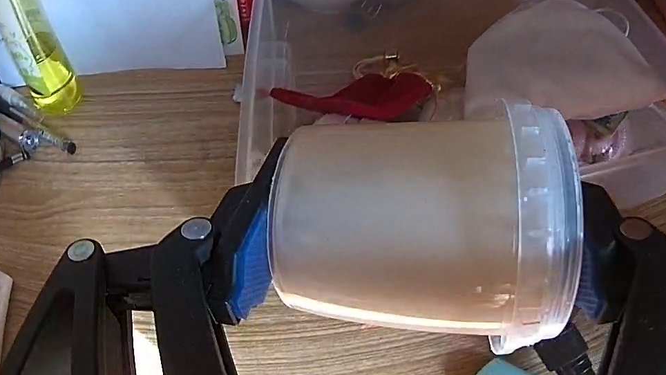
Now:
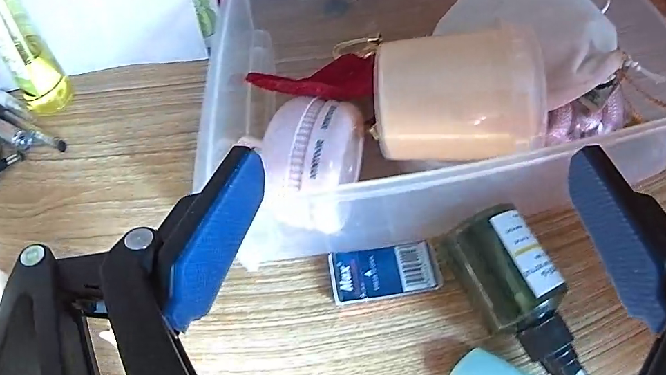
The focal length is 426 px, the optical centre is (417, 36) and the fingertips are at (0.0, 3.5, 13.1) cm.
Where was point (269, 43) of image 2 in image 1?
[290, 56]
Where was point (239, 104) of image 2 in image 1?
[263, 117]
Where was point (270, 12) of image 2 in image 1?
[290, 24]
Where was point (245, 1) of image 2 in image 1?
[270, 12]
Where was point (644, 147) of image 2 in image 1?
[651, 171]
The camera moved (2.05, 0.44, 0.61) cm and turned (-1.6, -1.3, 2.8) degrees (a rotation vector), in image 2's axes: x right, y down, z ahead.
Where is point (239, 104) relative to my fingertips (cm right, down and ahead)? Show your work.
Match in image 1: (263, 117)
Lens distortion: too large to triangulate
Estimated depth: about 20.3 cm
Right of the camera: about -9.2 cm
Down from the camera: about 3.5 cm
From the fingertips = (right, down, depth) - fingertips = (-9.2, 3.5, 20.3) - (0.0, 3.5, 13.1) = (-9.2, 0.0, 7.2) cm
Between the fingers? no
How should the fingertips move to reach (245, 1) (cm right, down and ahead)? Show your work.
Match in image 1: (270, 12)
Lens distortion: too large to triangulate
Estimated depth: about 25.0 cm
Right of the camera: about -10.8 cm
Down from the camera: about -2.2 cm
From the fingertips = (right, down, depth) - fingertips = (-10.8, -2.2, 25.0) - (0.0, 3.5, 13.1) = (-10.8, -5.7, 11.9) cm
Between the fingers? no
